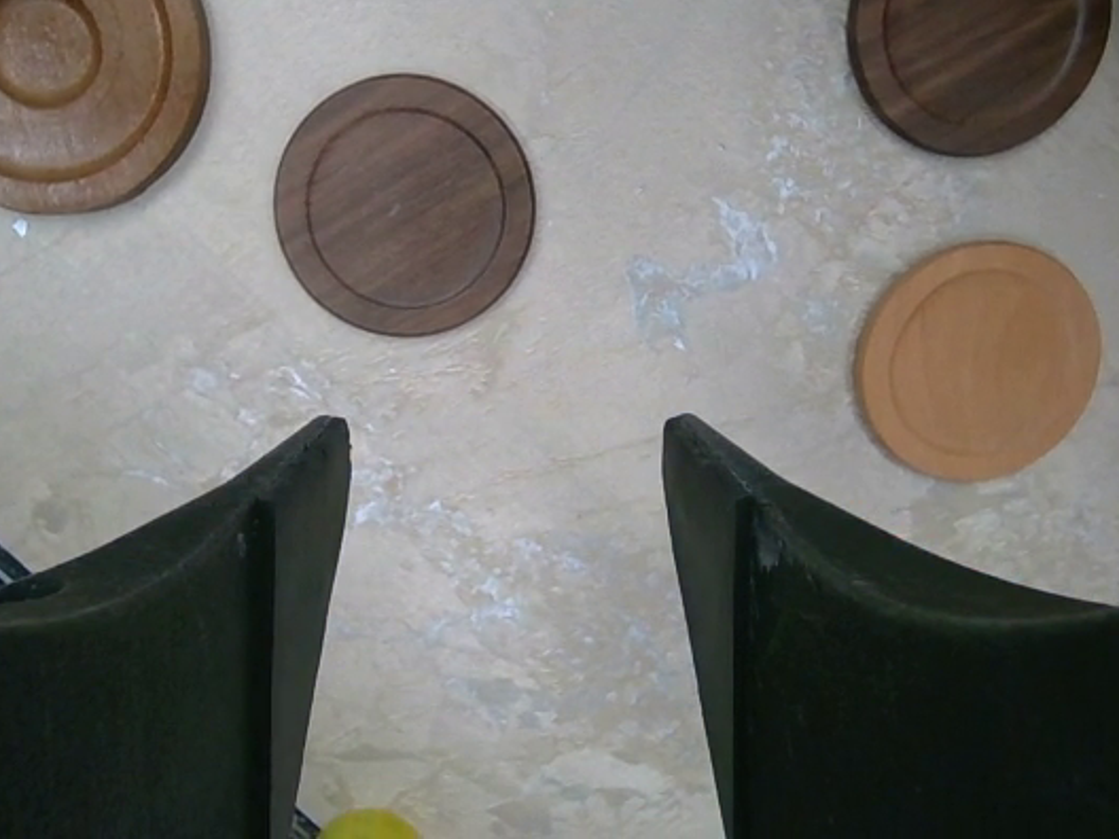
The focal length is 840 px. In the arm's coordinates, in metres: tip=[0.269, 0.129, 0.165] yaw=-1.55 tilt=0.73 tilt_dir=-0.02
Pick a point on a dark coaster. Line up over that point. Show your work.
Dark coaster: pixel (980, 1)
Going straight down, the gripper lands at: (496, 313)
Offset right in the picture ≈ 0.165 m
Offset up in the picture ≈ 0.107 m
Picture right, in the arm's axes = (cos(yaw), sin(yaw)) = (cos(-1.55), sin(-1.55)) = (0.021, -1.000)
Picture up, in the arm's axes = (-sin(yaw), cos(yaw)) = (1.000, 0.021)
Move = offset right × picture right + offset up × picture up = 0.165 × (0.021, -1.000) + 0.107 × (1.000, 0.021) = (0.110, -0.163) m
New position = tip + move = (0.269, 0.129) + (0.110, -0.163) = (0.379, -0.034) m
Distance to move = √(0.110² + (-0.163)²) = 0.197 m
Lined up before moving (within 0.02 m)? 0.197 ≥ 0.02, so no
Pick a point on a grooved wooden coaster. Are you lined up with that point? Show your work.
Grooved wooden coaster: pixel (34, 24)
Going straight down, the gripper lands at: (496, 313)
Offset right in the picture ≈ -0.151 m
Offset up in the picture ≈ 0.100 m
Picture right, in the arm's axes = (cos(yaw), sin(yaw)) = (cos(-1.55), sin(-1.55)) = (0.021, -1.000)
Picture up, in the arm's axes = (-sin(yaw), cos(yaw)) = (1.000, 0.021)
Move = offset right × picture right + offset up × picture up = -0.151 × (0.021, -1.000) + 0.100 × (1.000, 0.021) = (0.097, 0.153) m
New position = tip + move = (0.269, 0.129) + (0.097, 0.153) = (0.366, 0.282) m
Distance to move = √(0.097² + 0.153²) = 0.181 m
Lined up (within 0.02 m)? 0.181 ≥ 0.02, so no
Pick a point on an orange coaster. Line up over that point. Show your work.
Orange coaster: pixel (980, 346)
Going straight down, the gripper lands at: (496, 313)
Offset right in the picture ≈ 0.178 m
Offset up in the picture ≈ -0.014 m
Picture right, in the arm's axes = (cos(yaw), sin(yaw)) = (cos(-1.55), sin(-1.55)) = (0.021, -1.000)
Picture up, in the arm's axes = (-sin(yaw), cos(yaw)) = (1.000, 0.021)
Move = offset right × picture right + offset up × picture up = 0.178 × (0.021, -1.000) + (-0.014) × (1.000, 0.021) = (-0.010, -0.178) m
New position = tip + move = (0.269, 0.129) + (-0.010, -0.178) = (0.259, -0.049) m
Distance to move = √((-0.010)² + (-0.178)²) = 0.178 m
Lined up before moving (within 0.02 m)? 0.178 ≥ 0.02, so no
